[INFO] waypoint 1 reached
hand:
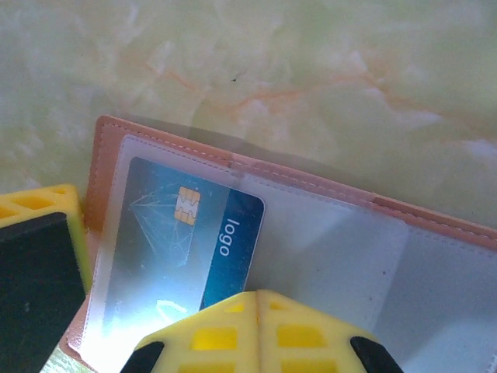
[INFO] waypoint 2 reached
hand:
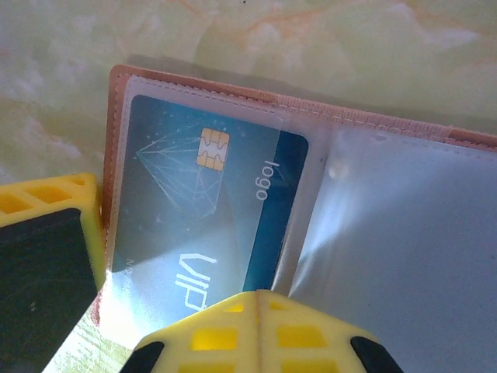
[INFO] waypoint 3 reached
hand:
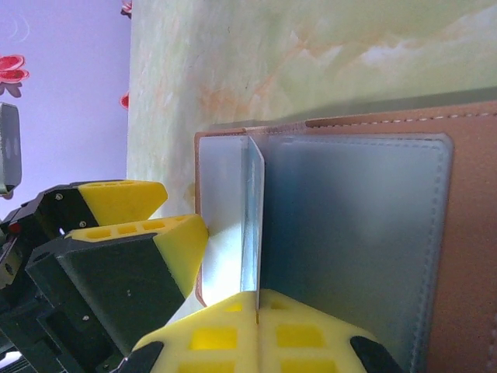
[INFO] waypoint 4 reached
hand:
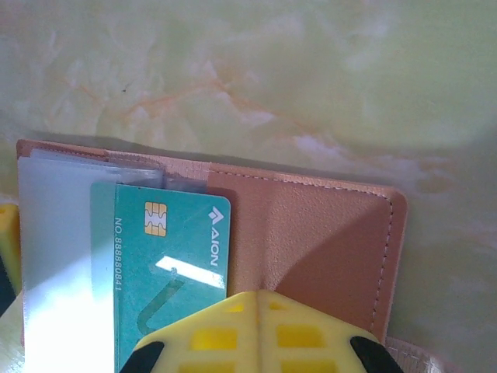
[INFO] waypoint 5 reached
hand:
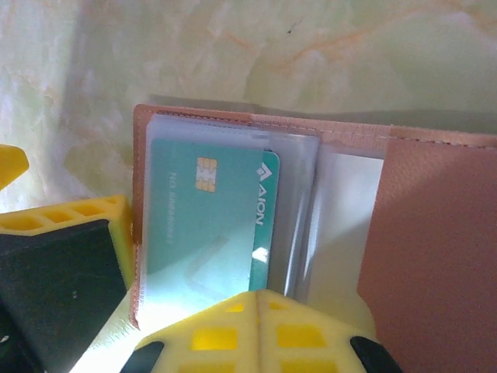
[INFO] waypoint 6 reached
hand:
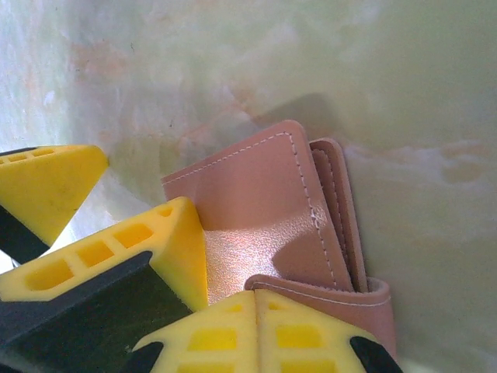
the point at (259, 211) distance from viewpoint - 9.7 cm
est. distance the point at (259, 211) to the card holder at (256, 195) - 0.5 cm
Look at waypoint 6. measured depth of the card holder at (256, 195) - 9.6 cm
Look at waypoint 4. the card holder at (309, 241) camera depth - 8.8 cm
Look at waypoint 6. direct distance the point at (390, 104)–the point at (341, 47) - 2.0 cm
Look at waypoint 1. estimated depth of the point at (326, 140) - 9.2 cm
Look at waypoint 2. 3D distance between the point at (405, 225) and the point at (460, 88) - 3.6 cm
